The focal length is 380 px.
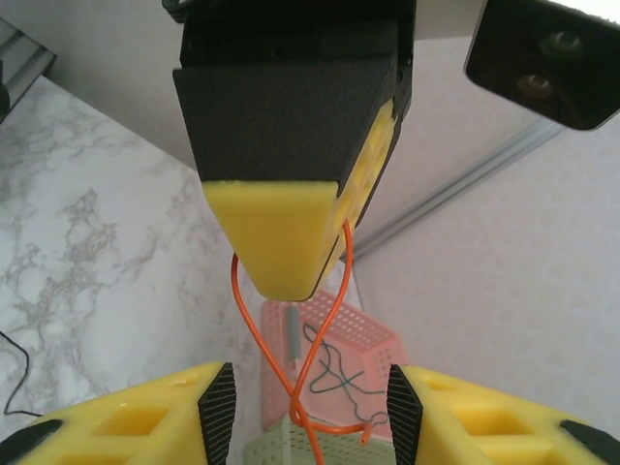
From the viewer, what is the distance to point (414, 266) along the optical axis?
0.859 metres

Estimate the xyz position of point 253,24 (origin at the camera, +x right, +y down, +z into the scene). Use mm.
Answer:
(-16, -58, 105)

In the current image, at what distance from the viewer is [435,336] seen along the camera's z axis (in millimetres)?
747

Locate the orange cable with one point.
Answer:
[249,322]

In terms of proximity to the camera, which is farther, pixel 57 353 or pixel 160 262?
pixel 160 262

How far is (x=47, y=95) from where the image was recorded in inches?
20.34

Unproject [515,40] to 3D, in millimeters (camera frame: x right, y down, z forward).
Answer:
(54, -51, 99)

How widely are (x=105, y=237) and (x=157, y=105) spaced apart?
11.44 inches

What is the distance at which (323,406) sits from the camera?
57.6cm

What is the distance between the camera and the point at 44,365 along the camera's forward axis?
1.111ft

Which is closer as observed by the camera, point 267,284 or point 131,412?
point 131,412

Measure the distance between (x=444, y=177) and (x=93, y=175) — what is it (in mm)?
685

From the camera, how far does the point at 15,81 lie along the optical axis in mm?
489

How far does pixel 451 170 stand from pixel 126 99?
2.153 feet

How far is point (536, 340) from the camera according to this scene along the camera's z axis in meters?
0.616

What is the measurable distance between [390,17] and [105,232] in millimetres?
460

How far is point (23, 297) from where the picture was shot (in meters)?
0.357

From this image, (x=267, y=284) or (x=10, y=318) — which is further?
(x=10, y=318)
